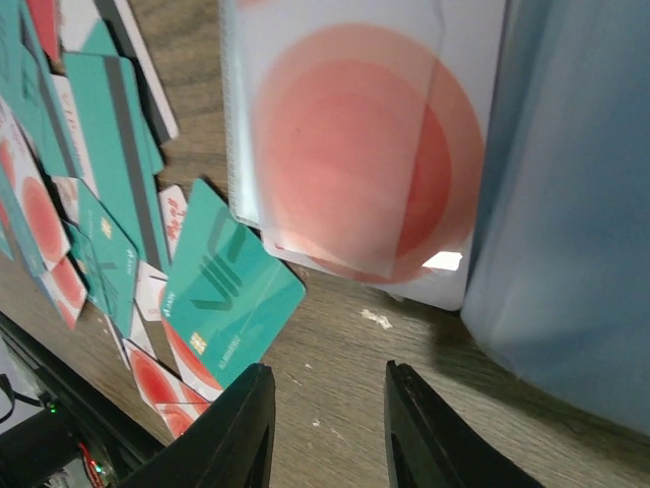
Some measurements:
In the gripper's forward direction, the gap from the tips to the teal card at (234, 295) measures 5cm.
In the gripper's forward direction, the gap from the tips to the red circle at (44, 221) measures 15cm.
Compared with the jaws, the red circle at (44, 221) is off to the left.
With respect to the fingers, the teal card at (234, 295) is located on the left.
